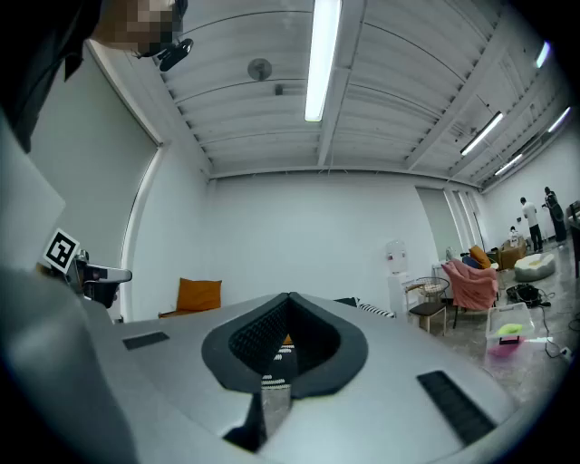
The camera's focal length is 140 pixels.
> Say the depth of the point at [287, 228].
From the viewpoint of this photo, the point at [287, 228] is 1.93 m away.
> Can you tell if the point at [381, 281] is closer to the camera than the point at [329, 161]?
Yes
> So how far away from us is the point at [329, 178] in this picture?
The range from the camera to the point at [329, 178] is 2.22 m.
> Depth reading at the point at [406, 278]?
In this image, the depth of the point at [406, 278] is roughly 1.41 m.
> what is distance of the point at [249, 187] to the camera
From the lens, the point at [249, 187] is about 2.16 m away.
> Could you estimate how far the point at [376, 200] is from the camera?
The range from the camera to the point at [376, 200] is 2.09 m.
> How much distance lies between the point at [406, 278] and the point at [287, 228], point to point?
In the real scene, the point at [406, 278] and the point at [287, 228] are separated by 1.75 m, point to point.
